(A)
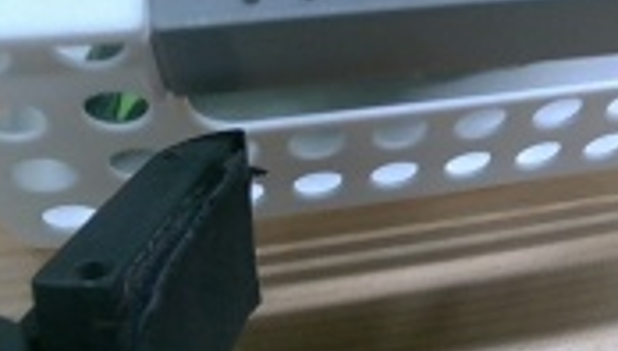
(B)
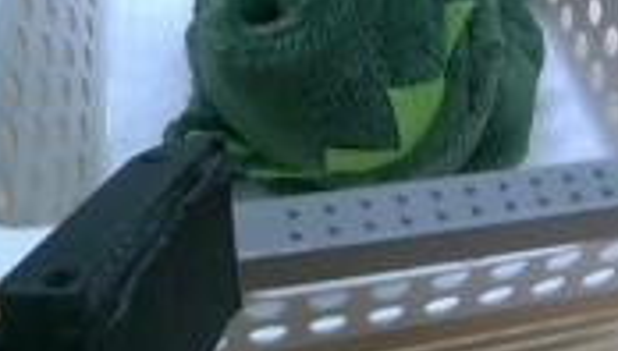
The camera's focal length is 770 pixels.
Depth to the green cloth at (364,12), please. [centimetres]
I'd say 15.4 centimetres.
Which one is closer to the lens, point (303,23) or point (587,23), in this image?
Point (303,23) sits closer.
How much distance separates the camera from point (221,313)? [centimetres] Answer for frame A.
Estimated at 8.8 centimetres.
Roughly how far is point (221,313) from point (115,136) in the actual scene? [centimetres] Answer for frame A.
The distance is about 2.9 centimetres.
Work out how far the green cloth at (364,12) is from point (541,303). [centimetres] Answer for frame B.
About 10.2 centimetres, straight-line.
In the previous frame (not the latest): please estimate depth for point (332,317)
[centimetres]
Close to 14.7 centimetres.
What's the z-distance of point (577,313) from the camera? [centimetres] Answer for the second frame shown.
The camera is 20.5 centimetres from point (577,313).
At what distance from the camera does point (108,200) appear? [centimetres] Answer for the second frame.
Depth: 8.4 centimetres.
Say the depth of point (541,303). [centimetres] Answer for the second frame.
I'd estimate 20.7 centimetres.
